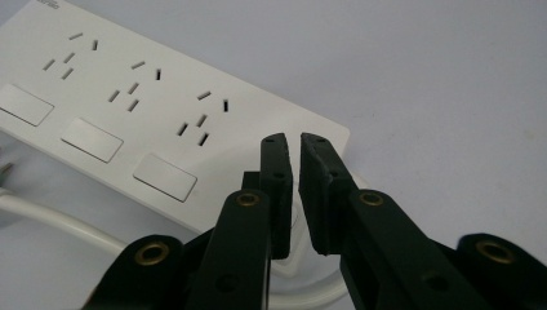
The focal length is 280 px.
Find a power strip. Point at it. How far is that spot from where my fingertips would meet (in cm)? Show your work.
Where the fingertips would meet: at (298, 160), depth ≈ 11.2 cm
Power strip: at (158, 124), depth ≈ 15.0 cm
Ahead = object depth - fingertip depth = 15.0 - 11.2 = 3.8 cm
Right of the fingertips ≈ -7.2 cm
Down from the fingertips ≈ -1.8 cm
Straight-line distance = √(ahead² + right² + down²) = √(3.8² + (-7.2)² + (-1.8)²) = 8.3 cm
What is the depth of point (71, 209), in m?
0.155
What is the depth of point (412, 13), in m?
0.226
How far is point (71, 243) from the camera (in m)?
0.149
